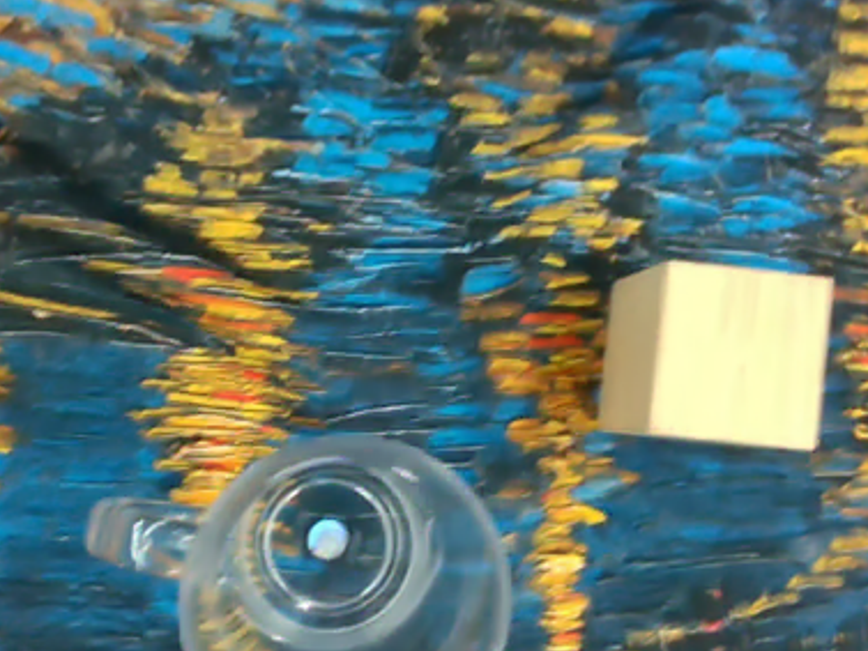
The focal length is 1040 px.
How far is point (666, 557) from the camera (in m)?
0.42
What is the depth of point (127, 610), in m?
0.41
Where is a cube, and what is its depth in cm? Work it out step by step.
Position in the image: (719, 327)
Edge pixels: (605, 343), (825, 364)
Size in the image = √((825 − 605)² + (364 − 343)²) = 221 px
Physical size ≈ 8.0 cm
Depth = focal length × physical size ÷ size in the image = 1040 × 8.0 ÷ 221 = 37.6 cm
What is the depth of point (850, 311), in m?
0.43
